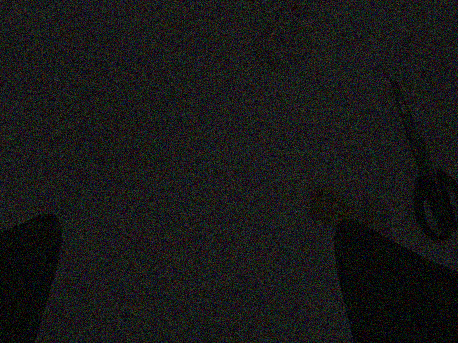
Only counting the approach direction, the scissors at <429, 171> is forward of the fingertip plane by 0.189 m.
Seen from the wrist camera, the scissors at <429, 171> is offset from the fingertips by 0.207 m to the right.
